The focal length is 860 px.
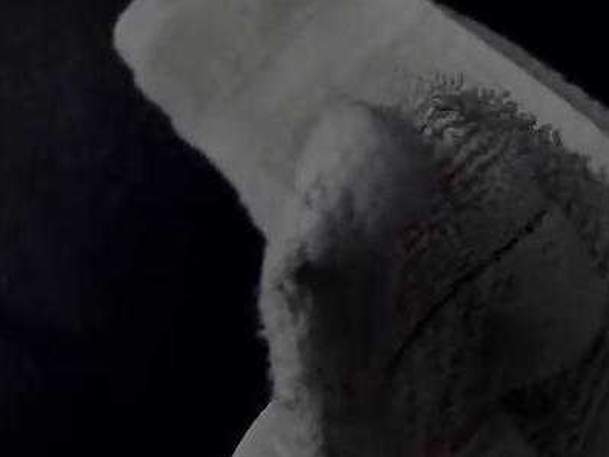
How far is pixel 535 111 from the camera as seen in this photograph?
0.739 ft

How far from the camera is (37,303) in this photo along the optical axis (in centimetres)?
34.4

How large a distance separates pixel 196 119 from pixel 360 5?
0.212ft

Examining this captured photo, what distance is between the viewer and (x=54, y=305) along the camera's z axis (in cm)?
33.7

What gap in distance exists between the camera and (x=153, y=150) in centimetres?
33.0

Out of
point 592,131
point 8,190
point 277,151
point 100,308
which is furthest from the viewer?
point 8,190

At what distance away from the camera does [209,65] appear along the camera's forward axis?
0.271 metres

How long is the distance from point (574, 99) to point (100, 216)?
0.195 metres

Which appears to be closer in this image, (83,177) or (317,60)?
(317,60)

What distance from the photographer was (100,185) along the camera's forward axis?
0.341 metres

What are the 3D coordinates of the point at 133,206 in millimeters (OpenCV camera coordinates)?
(-67, -8, 326)

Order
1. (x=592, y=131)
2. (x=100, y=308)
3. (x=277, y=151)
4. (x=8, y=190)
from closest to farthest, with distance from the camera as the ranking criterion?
(x=592, y=131) < (x=277, y=151) < (x=100, y=308) < (x=8, y=190)

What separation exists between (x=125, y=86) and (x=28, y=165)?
0.213 ft

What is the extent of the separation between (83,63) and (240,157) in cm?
14.8

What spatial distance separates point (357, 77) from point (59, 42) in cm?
20.2

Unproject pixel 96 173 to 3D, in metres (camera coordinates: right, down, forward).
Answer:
(-0.088, -0.023, 0.345)

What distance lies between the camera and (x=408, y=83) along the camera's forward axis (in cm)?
24.4

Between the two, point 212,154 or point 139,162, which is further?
point 139,162

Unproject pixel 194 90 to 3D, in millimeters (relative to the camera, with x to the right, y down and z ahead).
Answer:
(-36, -45, 274)

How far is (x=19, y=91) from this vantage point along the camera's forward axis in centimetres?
39.7

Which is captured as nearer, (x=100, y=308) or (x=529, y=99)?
(x=529, y=99)

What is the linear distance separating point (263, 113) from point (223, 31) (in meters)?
0.032

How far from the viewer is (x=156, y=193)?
1.055 feet
